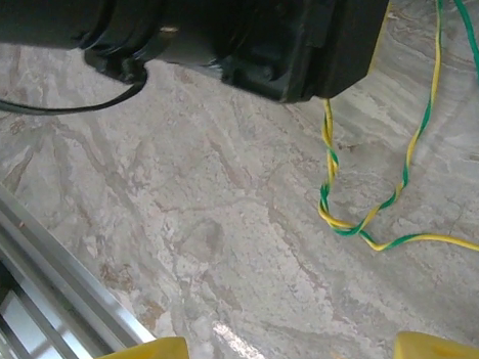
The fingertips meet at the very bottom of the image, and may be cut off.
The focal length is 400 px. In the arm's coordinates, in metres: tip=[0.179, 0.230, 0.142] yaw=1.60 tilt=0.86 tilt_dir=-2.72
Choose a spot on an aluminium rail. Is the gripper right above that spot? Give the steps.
Aluminium rail: at (50, 254)
Spot straight below the gripper: (394, 345)
Gap right in the picture ≈ -0.271 m
Gap up in the picture ≈ 0.074 m
Picture right, in the arm's axes = (cos(yaw), sin(yaw)) = (cos(1.60), sin(1.60)) = (-0.029, 1.000)
Picture up, in the arm's axes = (-sin(yaw), cos(yaw)) = (-1.000, -0.029)
Move = gap right × picture right + gap up × picture up = -0.271 × (-0.029, 1.000) + 0.074 × (-1.000, -0.029) = (-0.066, -0.273) m
Target = tip + move = (0.179, 0.230) + (-0.066, -0.273) = (0.113, -0.043) m
Distance to move = √((-0.066)² + (-0.273)²) = 0.281 m
Lined up (within 0.02 m)? 0.281 ≥ 0.02, so no
